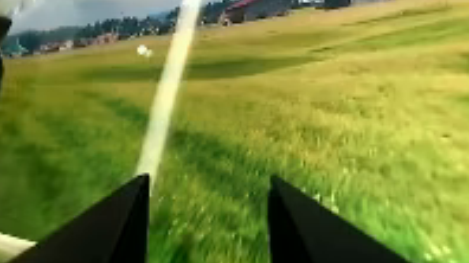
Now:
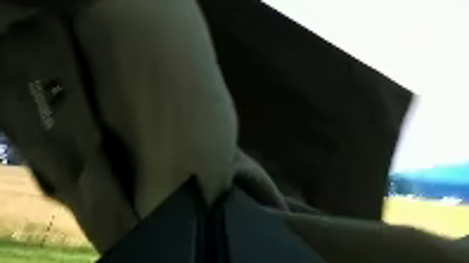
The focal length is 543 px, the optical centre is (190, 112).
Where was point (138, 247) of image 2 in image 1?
on the gripper
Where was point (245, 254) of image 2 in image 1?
on the gripper
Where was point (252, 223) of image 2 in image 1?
on the gripper
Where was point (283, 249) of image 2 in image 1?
on the gripper
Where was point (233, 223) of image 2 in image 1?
on the gripper
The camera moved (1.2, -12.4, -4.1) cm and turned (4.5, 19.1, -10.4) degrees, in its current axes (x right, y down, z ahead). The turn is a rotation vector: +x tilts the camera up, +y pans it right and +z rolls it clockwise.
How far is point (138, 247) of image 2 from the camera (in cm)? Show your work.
In image 1: it moves with the camera, so can't triangulate
Depth ≈ 11.4 cm
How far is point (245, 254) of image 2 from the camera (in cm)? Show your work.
In image 1: it moves with the camera, so can't triangulate
Depth ≈ 11.4 cm
